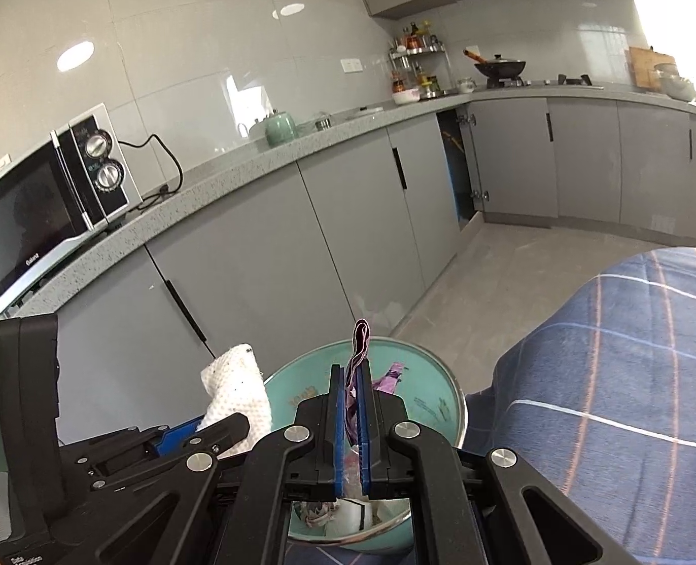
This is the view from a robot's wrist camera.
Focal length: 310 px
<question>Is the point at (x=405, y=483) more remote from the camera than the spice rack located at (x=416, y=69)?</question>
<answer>No</answer>
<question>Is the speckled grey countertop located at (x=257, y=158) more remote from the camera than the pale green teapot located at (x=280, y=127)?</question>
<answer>No</answer>
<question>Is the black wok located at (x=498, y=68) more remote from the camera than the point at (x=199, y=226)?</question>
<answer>Yes</answer>
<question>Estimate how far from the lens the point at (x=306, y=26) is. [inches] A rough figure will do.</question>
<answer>48 inches</answer>
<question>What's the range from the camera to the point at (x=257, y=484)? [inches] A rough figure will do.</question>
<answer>2 inches</answer>
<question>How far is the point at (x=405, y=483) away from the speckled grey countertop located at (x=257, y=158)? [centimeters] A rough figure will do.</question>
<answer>64 centimeters</answer>
